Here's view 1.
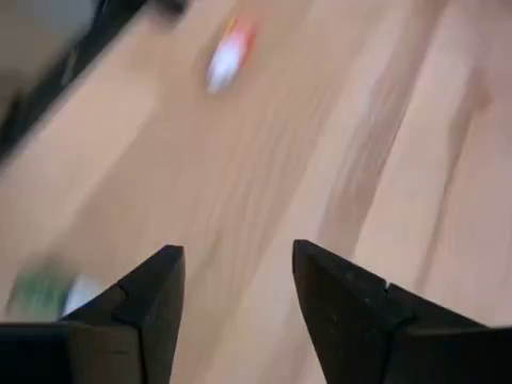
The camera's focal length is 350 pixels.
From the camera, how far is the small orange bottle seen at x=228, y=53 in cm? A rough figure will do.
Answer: 21 cm
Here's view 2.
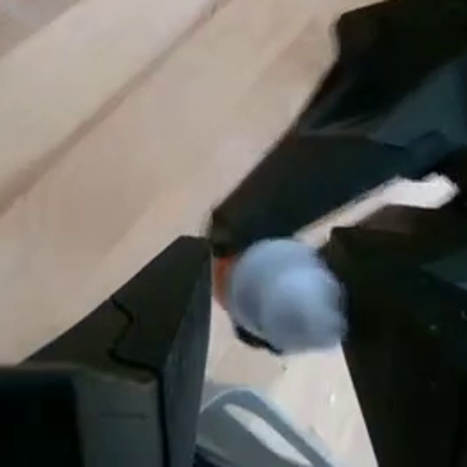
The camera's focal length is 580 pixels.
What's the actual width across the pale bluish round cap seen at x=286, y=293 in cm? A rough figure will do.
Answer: 2 cm
